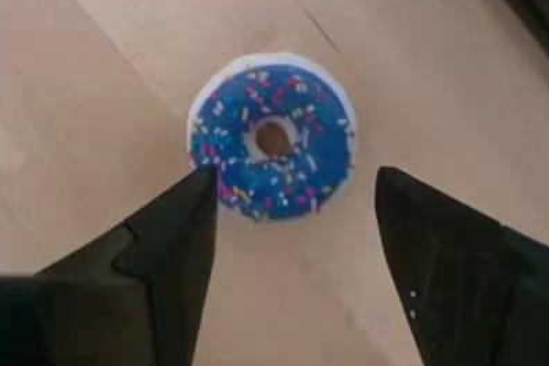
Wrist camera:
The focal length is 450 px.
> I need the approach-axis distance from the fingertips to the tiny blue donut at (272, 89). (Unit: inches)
1.0 in
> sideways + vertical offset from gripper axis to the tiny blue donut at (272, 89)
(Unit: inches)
0.2 in left; 0.8 in up
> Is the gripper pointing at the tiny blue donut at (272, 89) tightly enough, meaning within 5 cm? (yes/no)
yes
